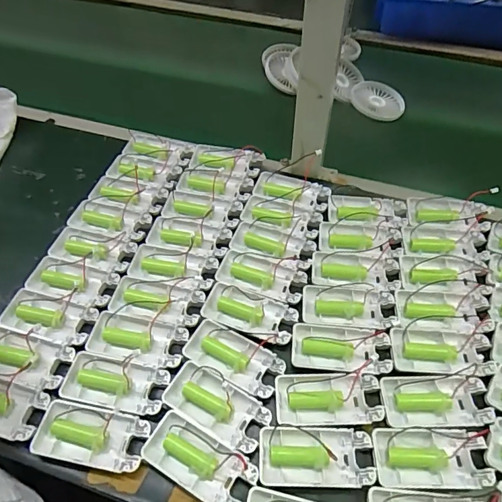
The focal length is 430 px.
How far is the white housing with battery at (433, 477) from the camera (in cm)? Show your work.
Edge pixels: (376, 468), (494, 471)
Real size ≈ 10.2 cm
Size in pixels = √((494 − 376)² + (471 − 468)²) = 118 px
Distance from the camera = focal length × real size ÷ size in pixels = 430 × 10.2 ÷ 118 = 37.2 cm
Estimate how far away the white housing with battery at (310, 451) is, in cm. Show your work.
Edge pixels: (258, 466), (376, 468)
Real size ≈ 10.1 cm
Size in pixels = √((376 − 258)² + (468 − 466)²) = 118 px
Distance from the camera = focal length × real size ÷ size in pixels = 430 × 10.1 ÷ 118 = 36.8 cm
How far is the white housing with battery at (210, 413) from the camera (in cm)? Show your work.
Edge pixels: (168, 386), (257, 446)
Real size ≈ 9.8 cm
Size in pixels = √((257 − 168)² + (446 − 386)²) = 107 px
Distance from the camera = focal length × real size ÷ size in pixels = 430 × 9.8 ÷ 107 = 39.4 cm
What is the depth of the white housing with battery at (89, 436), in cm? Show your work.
Edge pixels: (33, 435), (141, 461)
Real size ≈ 9.7 cm
Size in pixels = √((141 − 33)² + (461 − 435)²) = 111 px
Distance from the camera = focal length × real size ÷ size in pixels = 430 × 9.7 ÷ 111 = 37.6 cm
